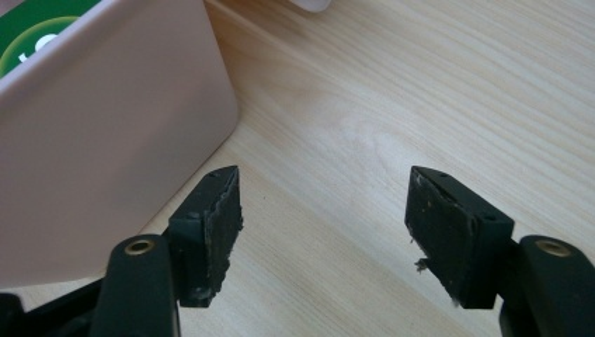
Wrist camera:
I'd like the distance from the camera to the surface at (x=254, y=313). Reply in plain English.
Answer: That's 6.9 inches.
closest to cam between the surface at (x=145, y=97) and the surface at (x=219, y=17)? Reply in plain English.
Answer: Closer: the surface at (x=145, y=97)
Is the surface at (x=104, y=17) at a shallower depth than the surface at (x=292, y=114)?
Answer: Yes.
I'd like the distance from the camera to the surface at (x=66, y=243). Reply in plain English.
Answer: It's about 5.3 inches away.
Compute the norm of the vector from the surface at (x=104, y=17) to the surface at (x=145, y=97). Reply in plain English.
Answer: Roughly 1.5 inches in a straight line.
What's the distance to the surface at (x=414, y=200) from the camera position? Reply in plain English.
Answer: 3.8 inches or so.
